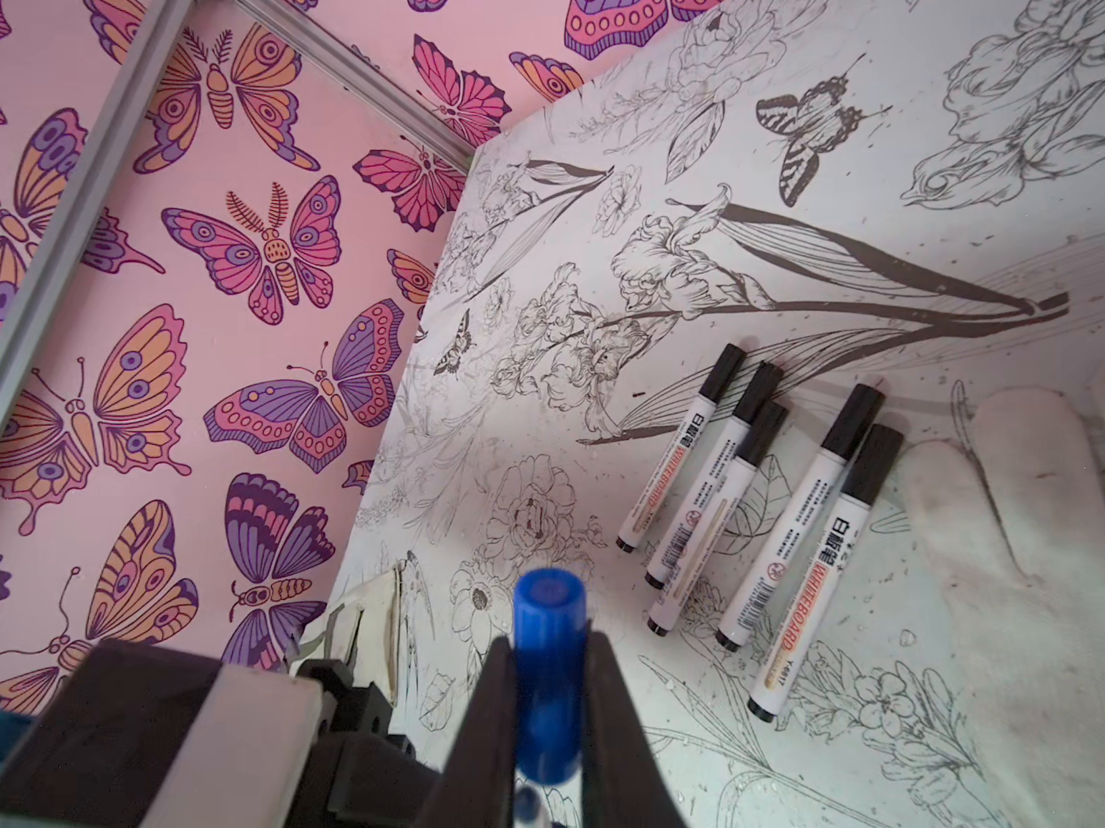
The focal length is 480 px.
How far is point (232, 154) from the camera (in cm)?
61.2
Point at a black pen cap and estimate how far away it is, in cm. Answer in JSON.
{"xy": [766, 379], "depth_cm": 26.9}
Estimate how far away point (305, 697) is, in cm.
10.1
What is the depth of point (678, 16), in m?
0.453
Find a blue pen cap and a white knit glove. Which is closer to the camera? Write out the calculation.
Blue pen cap: pixel (551, 593), depth ≈ 8.3 cm
White knit glove: pixel (1099, 626), depth ≈ 16.3 cm
Compare the depths: 8.3 < 16.3
Closer: blue pen cap
